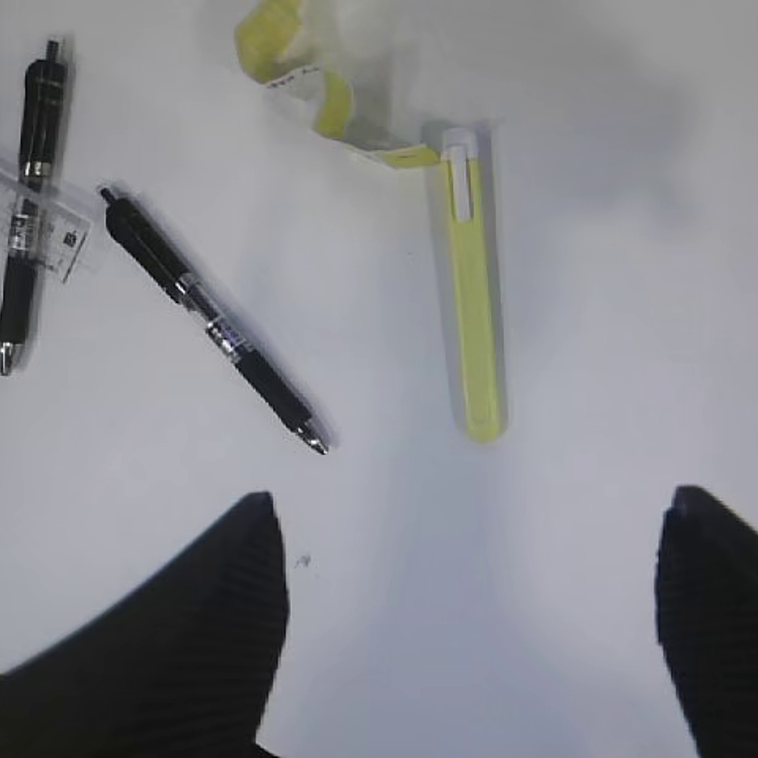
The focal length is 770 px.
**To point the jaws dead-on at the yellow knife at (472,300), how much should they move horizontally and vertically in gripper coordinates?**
Right 0.6 cm / down 4.0 cm.

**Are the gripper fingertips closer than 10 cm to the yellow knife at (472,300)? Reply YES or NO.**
NO.

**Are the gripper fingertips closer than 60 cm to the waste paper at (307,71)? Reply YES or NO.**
YES.

